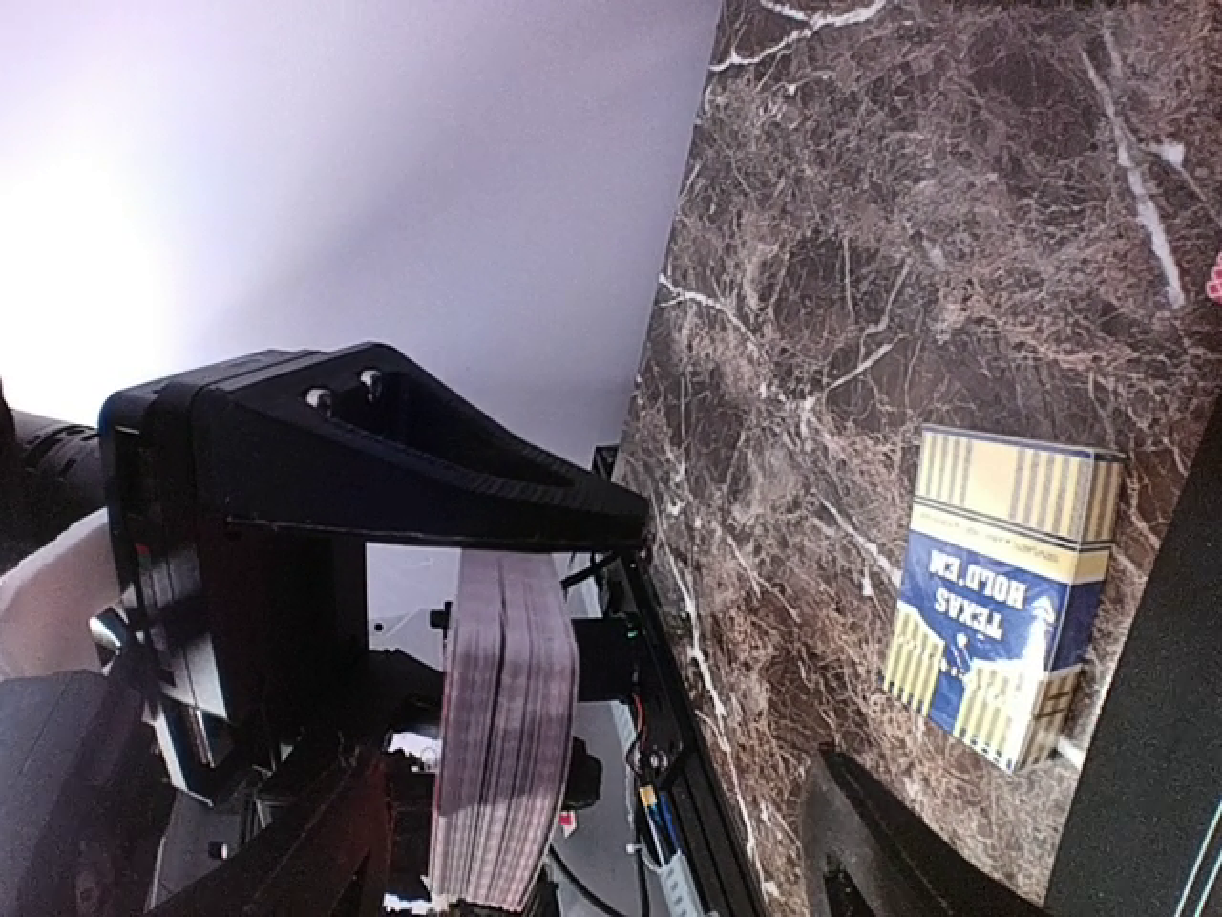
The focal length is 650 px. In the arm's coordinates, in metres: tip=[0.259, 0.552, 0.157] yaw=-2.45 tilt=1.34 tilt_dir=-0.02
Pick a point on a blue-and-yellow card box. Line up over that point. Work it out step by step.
Blue-and-yellow card box: at (1012, 526)
Where the gripper would land: (596, 791)
Offset right in the picture ≈ -0.014 m (measured in the arm's xy plane; from this camera angle, the point appears right of the landing spot)
Offset up in the picture ≈ 0.046 m
Picture right, in the arm's axes = (cos(yaw), sin(yaw)) = (cos(-2.45), sin(-2.45)) = (-0.770, -0.638)
Picture up, in the arm's axes = (-sin(yaw), cos(yaw)) = (0.638, -0.770)
Move = offset right * picture right + offset up * picture up = -0.014 * (-0.770, -0.638) + 0.046 * (0.638, -0.770) = (0.040, -0.026) m
Target = tip + move = (0.259, 0.552) + (0.040, -0.026) = (0.299, 0.526) m
Length of the move = sqrt(0.040^2 + (-0.026)^2) = 0.048 m
Lined up before moving (within 0.02 m)? 0.048 >= 0.02, so no
